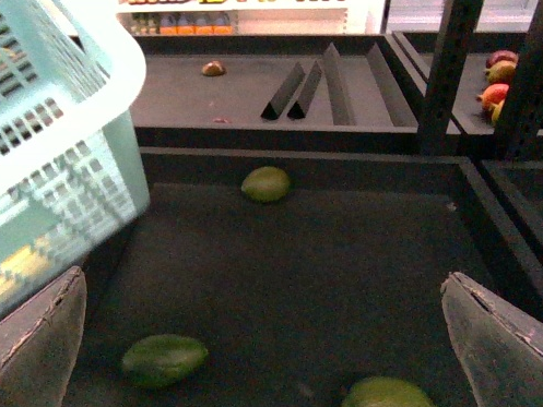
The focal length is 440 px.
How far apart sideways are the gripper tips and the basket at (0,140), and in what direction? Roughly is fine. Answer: 25 cm left
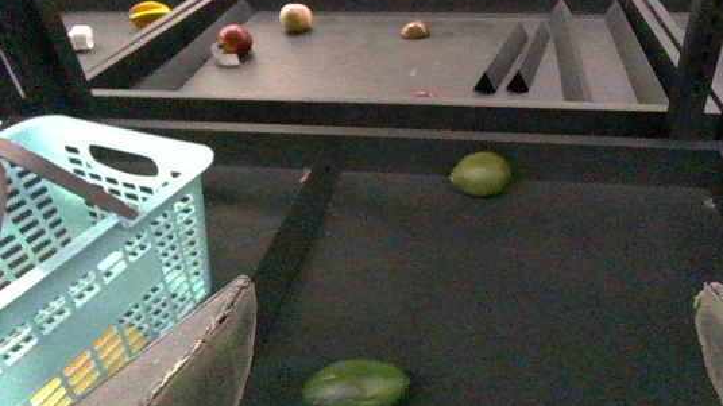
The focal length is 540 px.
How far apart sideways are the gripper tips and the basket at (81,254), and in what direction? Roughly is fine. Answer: 27 cm left
